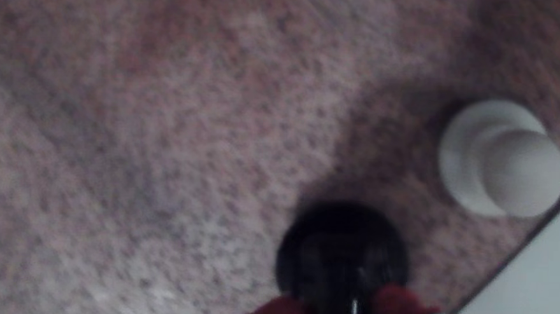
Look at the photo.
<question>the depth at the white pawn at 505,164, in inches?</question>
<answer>about 4.6 in</answer>
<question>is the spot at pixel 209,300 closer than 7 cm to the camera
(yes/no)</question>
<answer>no</answer>
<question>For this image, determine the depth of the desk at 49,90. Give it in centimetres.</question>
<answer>about 13.2 cm</answer>
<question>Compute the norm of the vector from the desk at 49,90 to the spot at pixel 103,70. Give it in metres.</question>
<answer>about 0.011 m</answer>
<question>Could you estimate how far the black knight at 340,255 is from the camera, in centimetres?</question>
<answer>about 11.9 cm</answer>
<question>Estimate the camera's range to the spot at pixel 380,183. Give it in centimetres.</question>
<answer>about 12.8 cm</answer>
